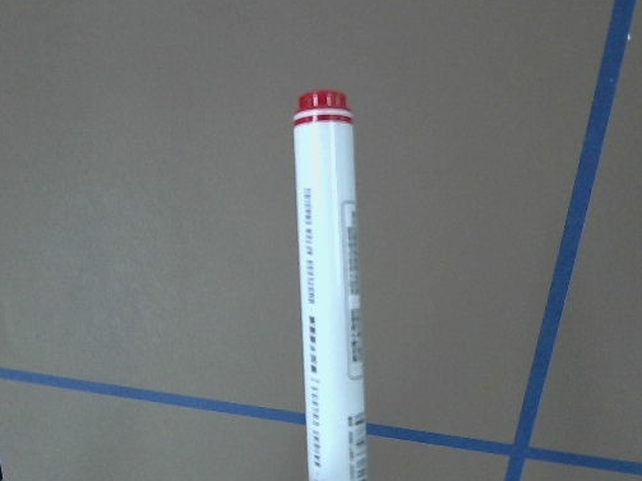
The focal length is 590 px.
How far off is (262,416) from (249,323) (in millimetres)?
77

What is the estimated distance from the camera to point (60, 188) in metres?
0.38

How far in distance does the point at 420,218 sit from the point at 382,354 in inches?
3.85

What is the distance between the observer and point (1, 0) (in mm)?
333

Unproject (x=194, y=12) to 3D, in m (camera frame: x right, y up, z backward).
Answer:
(-0.070, 0.127, -0.322)

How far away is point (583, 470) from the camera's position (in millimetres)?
406

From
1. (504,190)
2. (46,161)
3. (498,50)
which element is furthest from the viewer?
(46,161)

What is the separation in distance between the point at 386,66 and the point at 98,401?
318 mm

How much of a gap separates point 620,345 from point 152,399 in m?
0.32

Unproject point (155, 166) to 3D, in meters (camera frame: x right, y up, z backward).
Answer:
(-0.102, 0.046, -0.361)

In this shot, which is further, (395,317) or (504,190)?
(395,317)

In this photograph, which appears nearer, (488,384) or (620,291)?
(620,291)

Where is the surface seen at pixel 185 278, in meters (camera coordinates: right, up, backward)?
(-0.089, -0.025, -0.389)

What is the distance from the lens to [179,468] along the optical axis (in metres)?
0.46

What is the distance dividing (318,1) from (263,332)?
211 millimetres

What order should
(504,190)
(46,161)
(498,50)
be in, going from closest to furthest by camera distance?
(498,50), (504,190), (46,161)

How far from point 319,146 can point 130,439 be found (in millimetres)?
393

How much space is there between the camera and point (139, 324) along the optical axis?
1.343ft

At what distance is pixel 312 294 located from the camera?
5.26 inches

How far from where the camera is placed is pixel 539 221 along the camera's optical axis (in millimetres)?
343

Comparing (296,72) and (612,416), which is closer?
(296,72)

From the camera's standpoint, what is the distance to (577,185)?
0.33 metres

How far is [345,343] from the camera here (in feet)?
0.44
